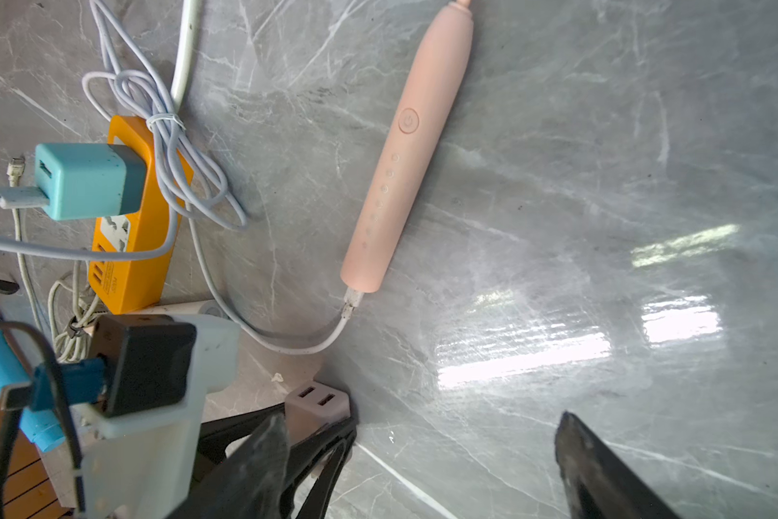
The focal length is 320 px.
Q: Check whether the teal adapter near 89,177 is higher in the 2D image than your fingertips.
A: Yes.
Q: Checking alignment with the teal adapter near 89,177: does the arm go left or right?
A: Should be left.
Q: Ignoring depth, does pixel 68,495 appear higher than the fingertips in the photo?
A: No.
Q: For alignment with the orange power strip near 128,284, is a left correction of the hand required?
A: Yes.
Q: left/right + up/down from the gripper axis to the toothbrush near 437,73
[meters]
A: The sideways and vertical offset from the gripper's axis to the toothbrush near 437,73 is 0.005 m to the right and 0.088 m up.
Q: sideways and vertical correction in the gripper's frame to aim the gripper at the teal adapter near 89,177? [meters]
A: To line the gripper up with the teal adapter near 89,177 in its own frame, it should move 0.209 m to the left and 0.033 m up.
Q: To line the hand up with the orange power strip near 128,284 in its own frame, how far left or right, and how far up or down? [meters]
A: It's 0.248 m to the left and 0.060 m down.
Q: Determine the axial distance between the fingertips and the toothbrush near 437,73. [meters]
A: 0.101 m more.
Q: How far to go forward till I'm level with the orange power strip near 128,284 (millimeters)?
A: 165 mm ahead.
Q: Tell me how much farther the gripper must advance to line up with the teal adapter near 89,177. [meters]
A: Roughly 0.134 m ahead of the tips.
